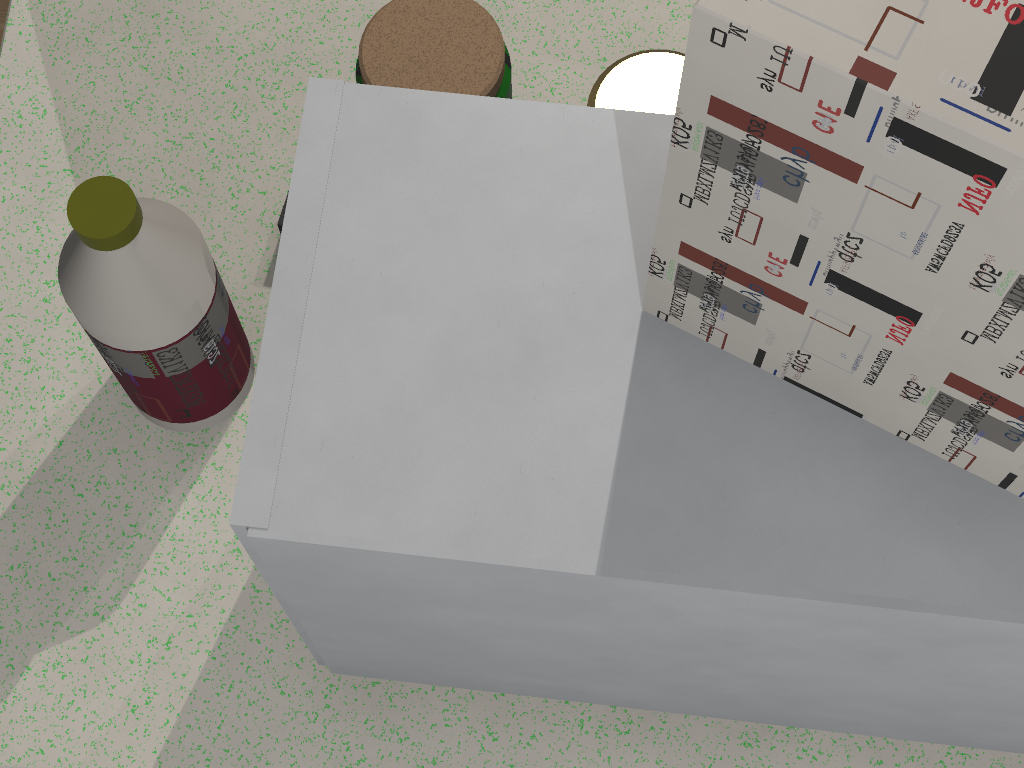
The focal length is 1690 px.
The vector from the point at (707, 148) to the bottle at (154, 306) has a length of 349 mm.
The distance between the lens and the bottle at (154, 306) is 766 mm.
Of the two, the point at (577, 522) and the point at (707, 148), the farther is the point at (577, 522).
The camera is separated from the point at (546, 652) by 743 mm.
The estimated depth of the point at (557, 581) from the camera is 613 mm.
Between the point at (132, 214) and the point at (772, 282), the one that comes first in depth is the point at (772, 282).
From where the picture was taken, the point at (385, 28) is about 862 mm away.
